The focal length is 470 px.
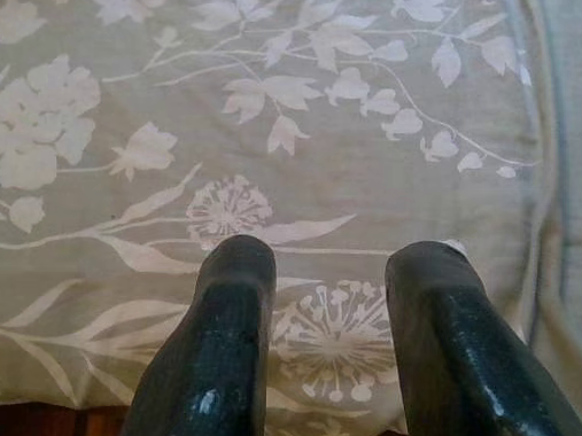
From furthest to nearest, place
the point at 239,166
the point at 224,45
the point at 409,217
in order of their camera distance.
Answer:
the point at 224,45 > the point at 239,166 > the point at 409,217

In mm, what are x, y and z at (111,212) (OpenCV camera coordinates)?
(-126, -4, 324)

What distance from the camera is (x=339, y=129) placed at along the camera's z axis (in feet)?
1.03

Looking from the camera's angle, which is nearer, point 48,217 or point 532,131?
point 532,131

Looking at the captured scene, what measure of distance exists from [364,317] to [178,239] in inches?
5.22

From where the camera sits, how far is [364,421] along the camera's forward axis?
0.27 meters

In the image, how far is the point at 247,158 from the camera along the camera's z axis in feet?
1.05

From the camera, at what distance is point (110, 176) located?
33.4 cm

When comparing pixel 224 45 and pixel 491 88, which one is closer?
pixel 491 88

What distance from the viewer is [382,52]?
1.072 feet

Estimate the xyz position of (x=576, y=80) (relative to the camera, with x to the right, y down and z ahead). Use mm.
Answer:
(183, -88, 293)

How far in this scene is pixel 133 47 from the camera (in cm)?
36.9

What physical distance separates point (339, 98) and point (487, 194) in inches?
4.67

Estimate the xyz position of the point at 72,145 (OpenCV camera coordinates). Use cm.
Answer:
(-16.4, -5.5, 34.8)

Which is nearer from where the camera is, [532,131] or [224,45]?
[532,131]

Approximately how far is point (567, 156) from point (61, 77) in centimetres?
37.2

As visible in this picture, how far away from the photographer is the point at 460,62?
0.31 m

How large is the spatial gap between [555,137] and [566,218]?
5.1 cm

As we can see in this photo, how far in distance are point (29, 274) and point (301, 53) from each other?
9.87 inches

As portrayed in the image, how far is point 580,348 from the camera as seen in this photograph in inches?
9.79

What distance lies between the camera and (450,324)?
6.6 cm

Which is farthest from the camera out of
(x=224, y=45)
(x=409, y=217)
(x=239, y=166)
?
(x=224, y=45)

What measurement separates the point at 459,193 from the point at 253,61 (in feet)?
0.58
